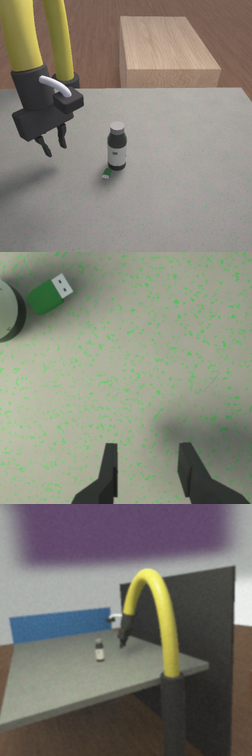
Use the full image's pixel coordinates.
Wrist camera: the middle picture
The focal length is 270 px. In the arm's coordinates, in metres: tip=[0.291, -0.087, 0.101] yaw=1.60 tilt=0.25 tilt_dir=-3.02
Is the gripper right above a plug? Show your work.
Plug: at (49, 294)
Going straight down, the gripper lands at: (142, 432)
Offset right in the image ≈ -0.061 m
Offset up in the image ≈ 0.094 m
Image right, in the arm's axes = (cos(yaw), sin(yaw)) = (cos(1.60), sin(1.60)) = (-0.029, 1.000)
Image up, in the arm's axes = (-sin(yaw), cos(yaw)) = (-1.000, -0.029)
Move = offset right × image right + offset up × image up = -0.061 × (-0.029, 1.000) + 0.094 × (-1.000, -0.029) = (-0.092, -0.064) m
New position = tip + move = (0.291, -0.087) + (-0.092, -0.064) = (0.199, -0.151) m
Length of the move = √((-0.092)² + (-0.064)²) = 0.112 m
Lined up (within 0.02 m)? 0.112 ≥ 0.02, so no
